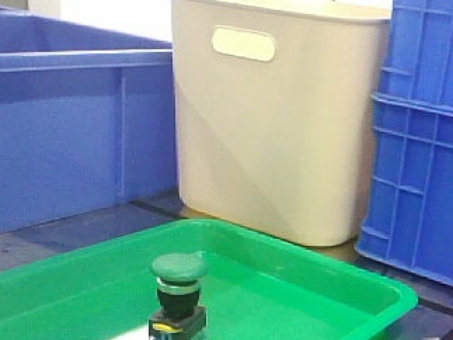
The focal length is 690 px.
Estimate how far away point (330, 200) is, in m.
0.707
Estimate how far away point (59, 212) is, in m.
0.733
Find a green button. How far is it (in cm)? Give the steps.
Position in the image: (170, 266)
Opposite edges: (150, 267), (205, 267)
Apparent size = 205 - 150 = 55 px
True size ≈ 3.6 cm
Distance from the camera = focal length × true size / apparent size = 690 × 3.6 / 55 = 45.2 cm
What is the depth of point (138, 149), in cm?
79.1
